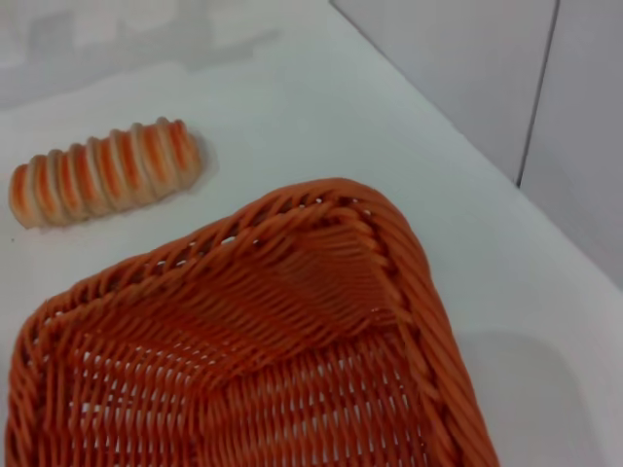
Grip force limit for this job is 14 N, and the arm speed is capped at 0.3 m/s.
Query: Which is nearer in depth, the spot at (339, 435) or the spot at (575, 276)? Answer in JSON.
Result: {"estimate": "spot at (339, 435)"}
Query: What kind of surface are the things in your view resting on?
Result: A smooth white surface
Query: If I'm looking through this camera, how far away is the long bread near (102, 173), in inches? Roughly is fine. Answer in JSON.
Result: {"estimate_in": 16}
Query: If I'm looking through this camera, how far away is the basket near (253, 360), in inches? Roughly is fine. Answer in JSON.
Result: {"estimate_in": 14}
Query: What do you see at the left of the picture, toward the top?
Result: It is a ridged orange and cream item that looks like a bread roll.
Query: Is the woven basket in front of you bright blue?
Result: No, the woven basket is reddish-orange.
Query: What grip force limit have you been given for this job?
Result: My grip force limit for this job is 14 N.
